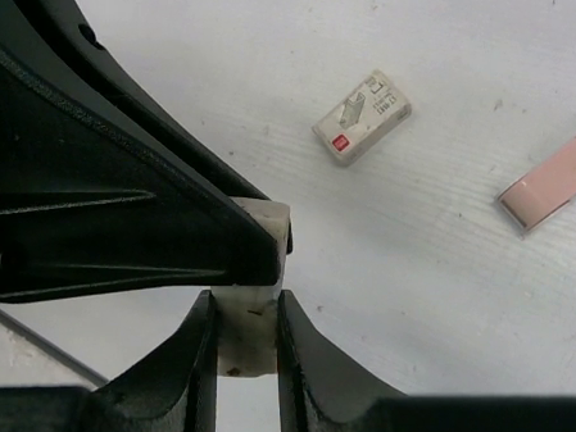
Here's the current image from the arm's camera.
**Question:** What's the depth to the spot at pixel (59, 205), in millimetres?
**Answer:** 118 millimetres

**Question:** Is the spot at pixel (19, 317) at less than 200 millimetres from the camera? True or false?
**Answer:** false

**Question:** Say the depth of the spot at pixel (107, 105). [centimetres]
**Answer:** 11.8 centimetres

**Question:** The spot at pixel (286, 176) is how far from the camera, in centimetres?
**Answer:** 33.7 centimetres

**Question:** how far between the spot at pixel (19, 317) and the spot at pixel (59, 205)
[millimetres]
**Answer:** 329 millimetres

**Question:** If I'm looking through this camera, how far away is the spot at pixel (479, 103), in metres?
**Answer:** 0.305 metres

